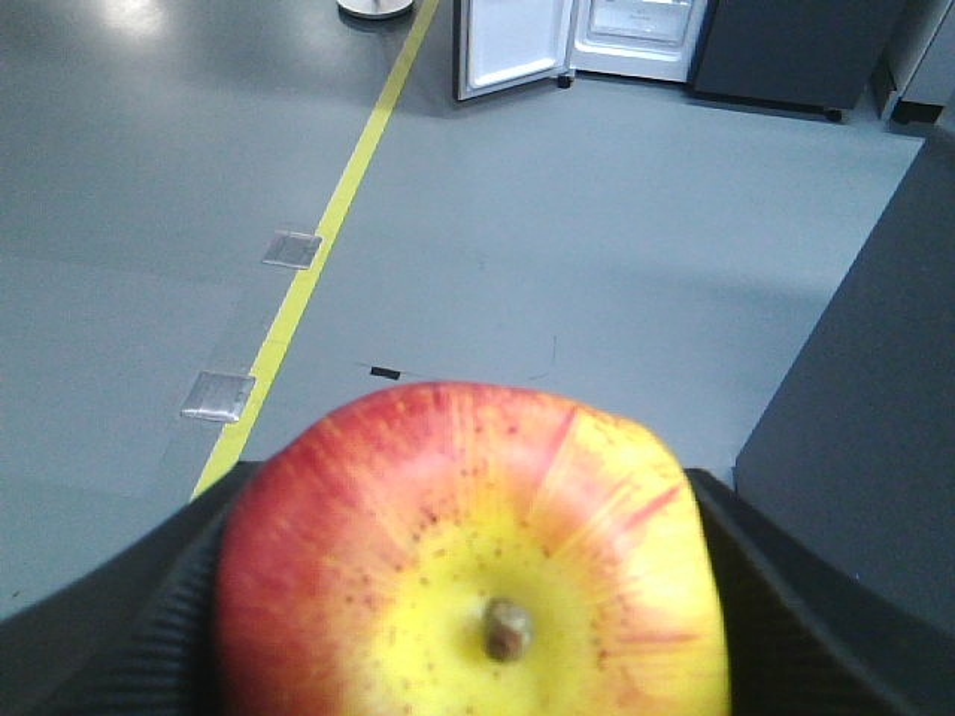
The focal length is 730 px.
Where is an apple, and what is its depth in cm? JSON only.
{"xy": [458, 548], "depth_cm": 9.0}
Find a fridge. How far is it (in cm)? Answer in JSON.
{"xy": [512, 44], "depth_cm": 210.7}
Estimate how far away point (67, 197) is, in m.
1.91
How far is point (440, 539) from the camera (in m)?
0.09
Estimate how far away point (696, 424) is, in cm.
149.6
